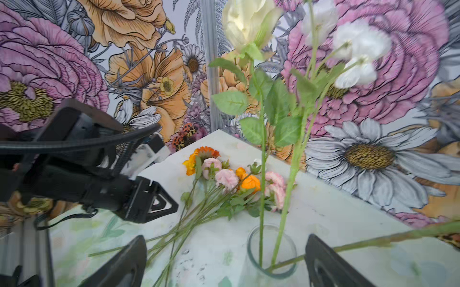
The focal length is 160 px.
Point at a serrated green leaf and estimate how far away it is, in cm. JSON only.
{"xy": [230, 101], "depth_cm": 23.3}
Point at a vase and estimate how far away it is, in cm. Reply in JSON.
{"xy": [283, 274], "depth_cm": 19.3}
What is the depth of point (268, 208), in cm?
45.1
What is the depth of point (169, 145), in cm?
74.9
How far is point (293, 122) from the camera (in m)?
0.206
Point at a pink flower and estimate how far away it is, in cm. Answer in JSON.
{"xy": [412, 22], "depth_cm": 31.9}
